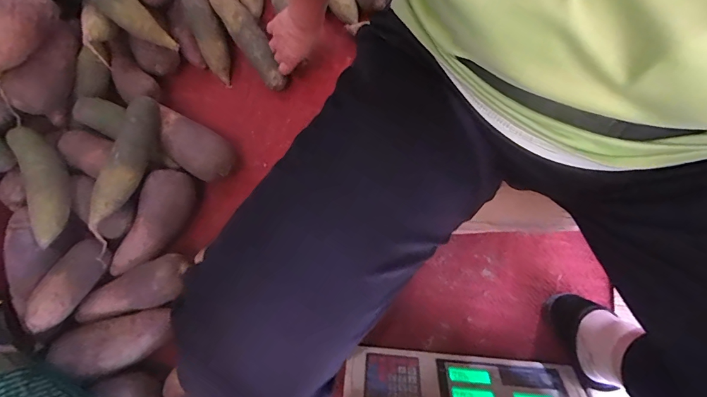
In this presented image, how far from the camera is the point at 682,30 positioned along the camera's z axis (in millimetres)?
176

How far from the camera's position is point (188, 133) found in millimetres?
607

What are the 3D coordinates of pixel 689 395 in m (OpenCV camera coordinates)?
(0.291, 0.170, 0.329)

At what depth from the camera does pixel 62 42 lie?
64.1 centimetres

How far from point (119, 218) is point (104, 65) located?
0.932ft

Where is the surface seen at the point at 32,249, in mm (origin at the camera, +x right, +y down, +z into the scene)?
(-488, 77, 577)

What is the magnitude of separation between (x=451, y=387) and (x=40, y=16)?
0.83 m

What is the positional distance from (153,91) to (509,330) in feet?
2.38

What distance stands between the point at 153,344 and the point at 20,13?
530 millimetres

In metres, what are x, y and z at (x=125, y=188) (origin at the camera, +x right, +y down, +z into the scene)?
(-0.350, -0.015, 0.583)

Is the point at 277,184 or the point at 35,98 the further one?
the point at 35,98

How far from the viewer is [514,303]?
2.020ft

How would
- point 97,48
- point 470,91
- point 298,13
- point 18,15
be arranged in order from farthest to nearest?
1. point 97,48
2. point 18,15
3. point 298,13
4. point 470,91

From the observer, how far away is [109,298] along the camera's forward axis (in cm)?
56.2

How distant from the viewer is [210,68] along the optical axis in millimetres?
708

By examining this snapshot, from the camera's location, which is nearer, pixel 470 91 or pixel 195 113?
pixel 470 91

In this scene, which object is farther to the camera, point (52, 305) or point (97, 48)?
point (97, 48)

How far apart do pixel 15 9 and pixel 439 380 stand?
82.4 cm

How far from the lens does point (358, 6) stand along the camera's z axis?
733 millimetres

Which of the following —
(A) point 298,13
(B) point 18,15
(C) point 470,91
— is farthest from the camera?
(B) point 18,15

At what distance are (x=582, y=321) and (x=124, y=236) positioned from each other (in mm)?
711

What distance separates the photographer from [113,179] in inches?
22.44

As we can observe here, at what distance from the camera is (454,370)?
55.7cm
